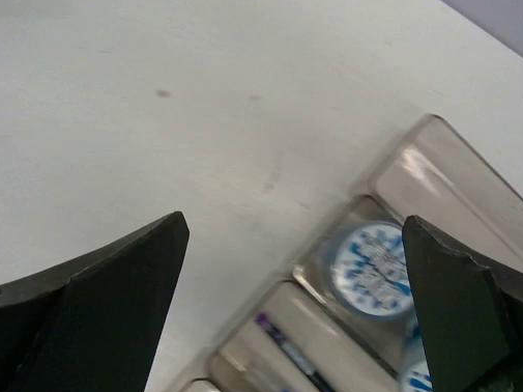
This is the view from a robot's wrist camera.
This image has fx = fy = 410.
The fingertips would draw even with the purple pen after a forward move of 1.5 cm.
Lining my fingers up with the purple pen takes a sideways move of 1.1 cm left.
